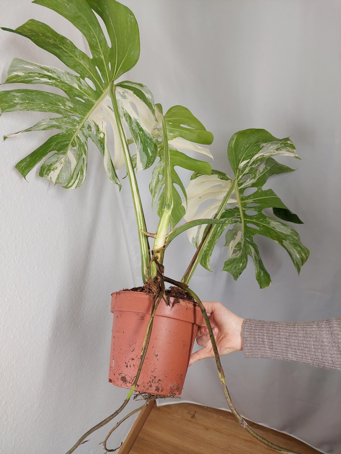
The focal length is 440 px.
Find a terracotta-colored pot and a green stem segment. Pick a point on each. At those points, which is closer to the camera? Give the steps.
Terracotta-colored pot: at (160, 346), depth ≈ 68.2 cm
Green stem segment: at (133, 186), depth ≈ 76.3 cm
Compare the depths: 68.2 < 76.3
Closer: terracotta-colored pot
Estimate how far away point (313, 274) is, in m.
1.068
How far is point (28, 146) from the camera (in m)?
0.792
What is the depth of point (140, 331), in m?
0.683
